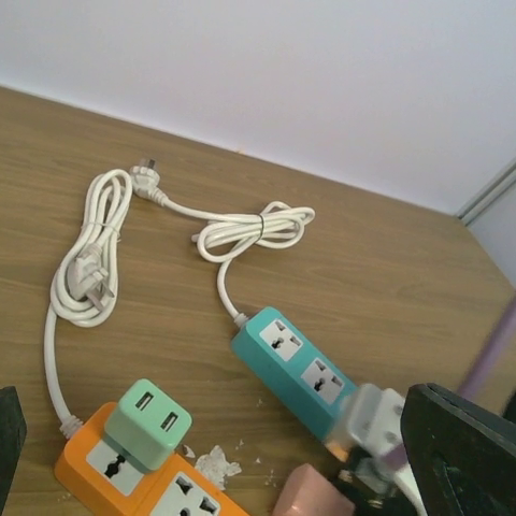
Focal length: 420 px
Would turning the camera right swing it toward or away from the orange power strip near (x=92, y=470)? away from
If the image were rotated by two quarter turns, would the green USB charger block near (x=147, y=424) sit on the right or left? right
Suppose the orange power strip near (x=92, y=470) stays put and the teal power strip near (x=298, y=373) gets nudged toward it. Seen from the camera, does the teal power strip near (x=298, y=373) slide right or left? left
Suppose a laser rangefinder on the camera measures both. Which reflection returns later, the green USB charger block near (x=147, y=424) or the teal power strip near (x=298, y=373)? the teal power strip
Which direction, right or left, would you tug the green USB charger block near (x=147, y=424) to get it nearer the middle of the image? right
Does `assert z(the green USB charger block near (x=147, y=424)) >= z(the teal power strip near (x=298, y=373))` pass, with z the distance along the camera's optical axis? no
